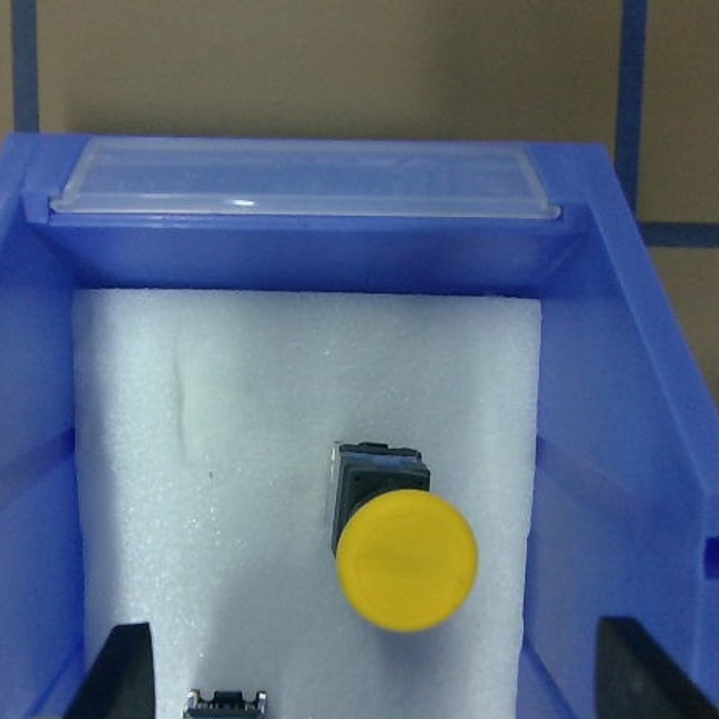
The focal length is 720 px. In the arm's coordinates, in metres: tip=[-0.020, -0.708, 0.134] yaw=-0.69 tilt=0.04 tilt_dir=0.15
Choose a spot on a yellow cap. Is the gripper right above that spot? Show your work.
Yellow cap: pixel (407, 554)
Spot straight below the gripper: (355, 580)
Gap right in the image ~ 0.014 m
Gap up in the image ~ 0.006 m
Image right, in the arm's axes = (cos(yaw), sin(yaw)) = (cos(-0.69), sin(-0.69)) = (0.771, -0.637)
Image up, in the arm's axes = (-sin(yaw), cos(yaw)) = (0.637, 0.771)
Move = gap right * image right + gap up * image up = 0.014 * (0.771, -0.637) + 0.006 * (0.637, 0.771) = (0.015, -0.004) m
Goal = tip + move = (-0.020, -0.708) + (0.015, -0.004) = (-0.005, -0.712) m
Length of the move = sqrt(0.015**2 + (-0.004)**2) = 0.016 m
Lined up (within 0.02 m)? 0.016 < 0.02, so yes
